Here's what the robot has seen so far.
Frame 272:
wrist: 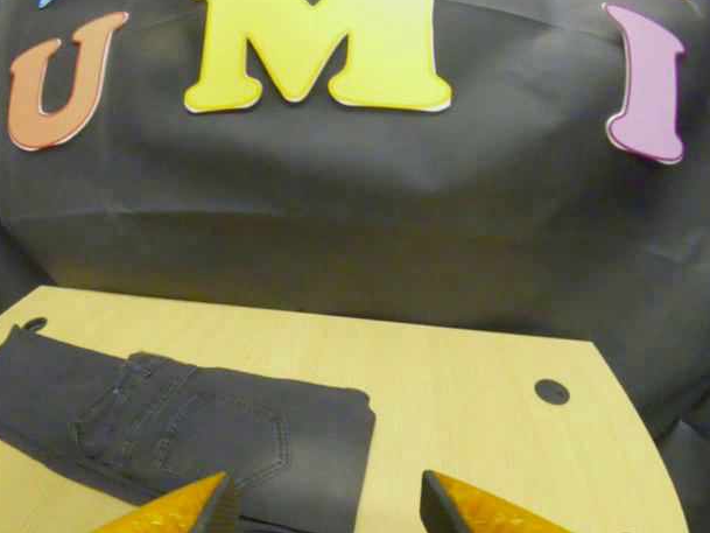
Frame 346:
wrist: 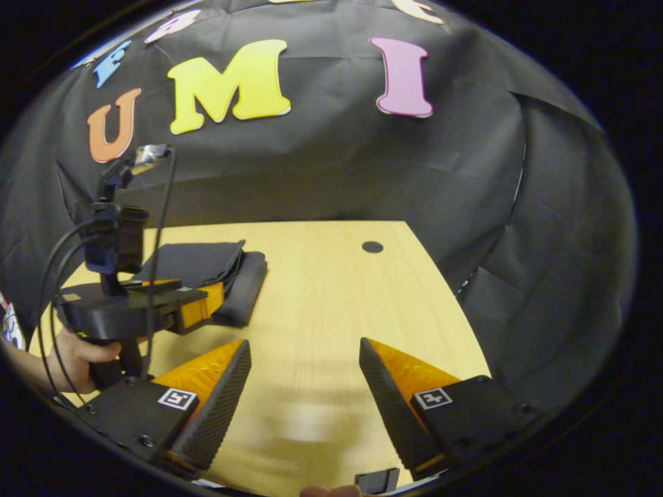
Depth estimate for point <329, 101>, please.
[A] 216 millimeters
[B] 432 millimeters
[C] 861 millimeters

[B] 432 millimeters

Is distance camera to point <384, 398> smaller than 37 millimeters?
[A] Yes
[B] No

[B] No

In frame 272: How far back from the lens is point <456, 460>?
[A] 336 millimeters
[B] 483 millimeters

[A] 336 millimeters

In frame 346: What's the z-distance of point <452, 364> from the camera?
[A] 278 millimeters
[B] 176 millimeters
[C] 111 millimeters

[A] 278 millimeters

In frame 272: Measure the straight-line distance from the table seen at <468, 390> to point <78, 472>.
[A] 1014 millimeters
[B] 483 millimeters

[B] 483 millimeters

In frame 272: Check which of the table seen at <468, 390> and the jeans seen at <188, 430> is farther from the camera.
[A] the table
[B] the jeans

[A] the table

